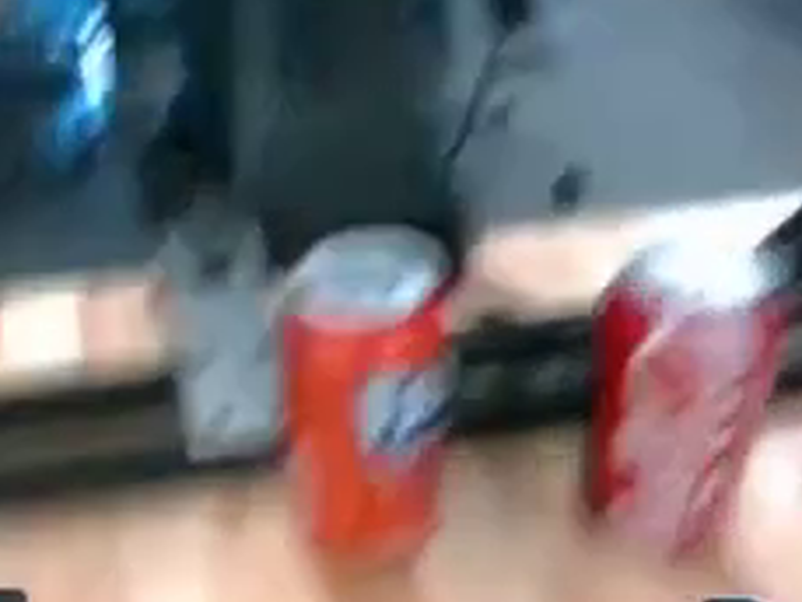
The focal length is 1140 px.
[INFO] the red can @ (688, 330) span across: 6 centimetres.
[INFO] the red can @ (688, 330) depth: 40 centimetres.
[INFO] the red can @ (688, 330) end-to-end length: 12 centimetres.
